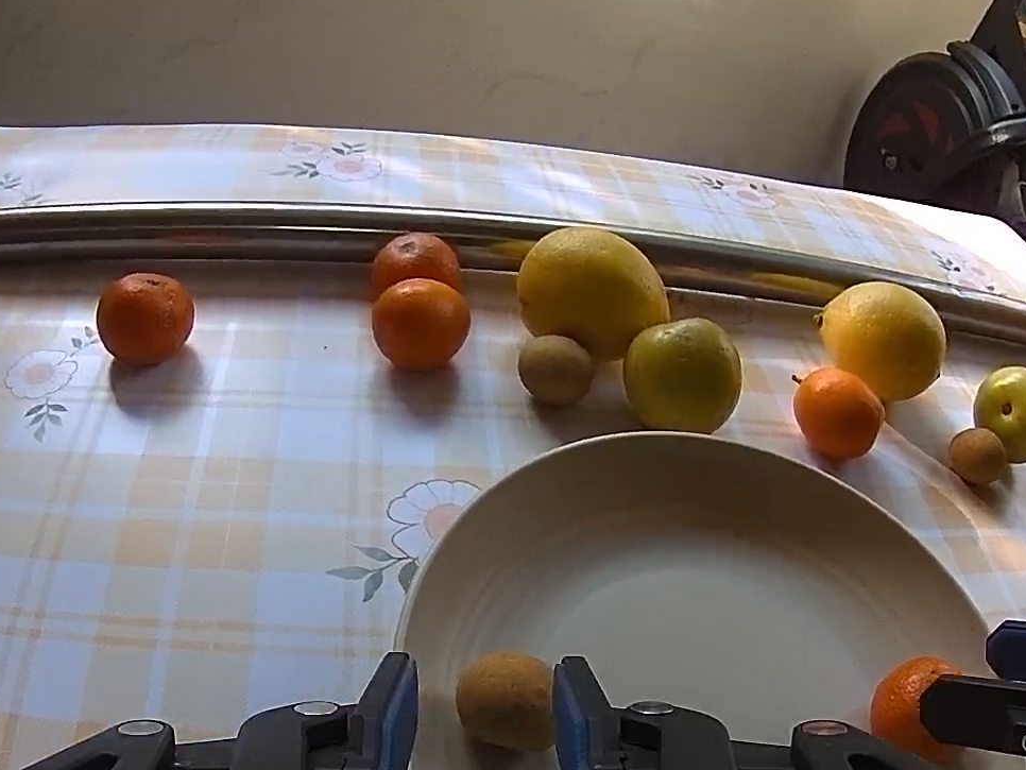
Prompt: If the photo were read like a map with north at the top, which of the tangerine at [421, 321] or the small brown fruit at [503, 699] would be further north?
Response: The tangerine

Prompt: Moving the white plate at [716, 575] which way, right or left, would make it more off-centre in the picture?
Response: Right

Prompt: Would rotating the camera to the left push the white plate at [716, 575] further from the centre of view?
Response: Yes

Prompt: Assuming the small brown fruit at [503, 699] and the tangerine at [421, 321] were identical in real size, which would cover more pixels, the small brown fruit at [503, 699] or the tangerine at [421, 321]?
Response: The small brown fruit

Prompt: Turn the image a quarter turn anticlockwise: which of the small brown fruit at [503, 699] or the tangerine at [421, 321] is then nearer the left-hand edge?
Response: The tangerine

